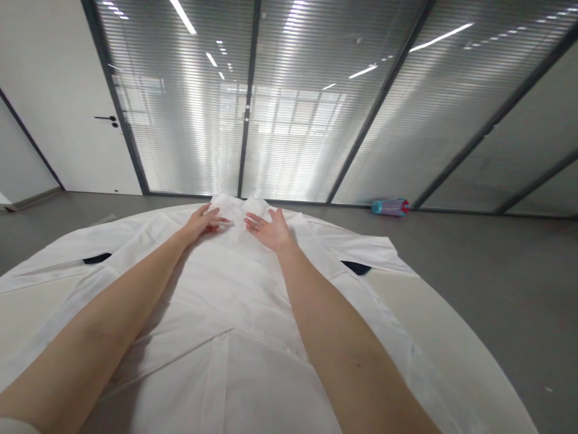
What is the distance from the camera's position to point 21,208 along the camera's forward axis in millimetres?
1429

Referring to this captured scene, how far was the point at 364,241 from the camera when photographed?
53.2 centimetres

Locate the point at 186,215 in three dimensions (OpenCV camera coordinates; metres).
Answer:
(-0.285, -0.005, 0.482)

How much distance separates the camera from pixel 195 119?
3156 mm

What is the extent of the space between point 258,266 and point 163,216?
1.049 ft

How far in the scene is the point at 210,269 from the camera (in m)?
0.345

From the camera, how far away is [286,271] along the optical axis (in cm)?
37.0

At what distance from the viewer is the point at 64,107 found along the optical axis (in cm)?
122.0

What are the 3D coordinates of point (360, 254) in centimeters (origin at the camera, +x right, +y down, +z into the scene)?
(15.5, 11.3, 48.8)

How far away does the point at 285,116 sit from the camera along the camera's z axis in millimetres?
6350

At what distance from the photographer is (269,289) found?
336 millimetres

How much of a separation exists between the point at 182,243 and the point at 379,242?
0.477 meters

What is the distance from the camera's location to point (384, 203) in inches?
98.00

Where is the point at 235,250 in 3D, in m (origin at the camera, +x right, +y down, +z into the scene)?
(-0.118, 0.098, 0.409)
